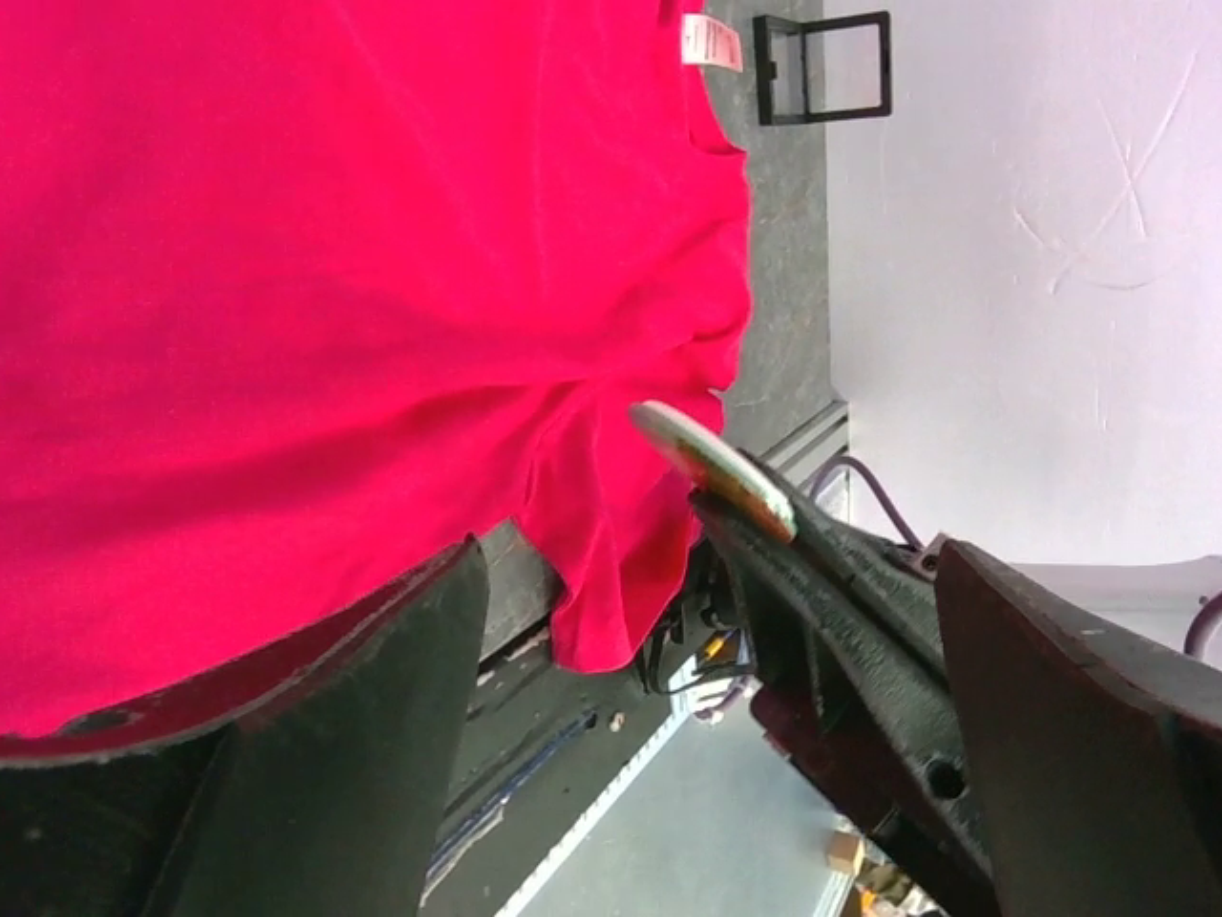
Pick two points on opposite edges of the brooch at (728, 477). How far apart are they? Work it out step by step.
Physical size ~ 4.3 cm
Edge pixels: (634, 405), (797, 531)
Size in pixels = sqrt((797 - 634)**2 + (531 - 405)**2) = 206 px
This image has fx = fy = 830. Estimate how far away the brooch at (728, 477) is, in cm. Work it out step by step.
Depth = focal length * physical size / size in pixels = 830 * 4.3 / 206 = 17.3 cm
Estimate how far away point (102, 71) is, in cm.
20.5
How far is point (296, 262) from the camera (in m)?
0.26
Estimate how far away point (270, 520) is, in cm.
25.7
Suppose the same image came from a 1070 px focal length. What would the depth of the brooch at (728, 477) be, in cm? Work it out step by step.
Depth = focal length * physical size / size in pixels = 1070 * 4.3 / 206 = 22.3 cm
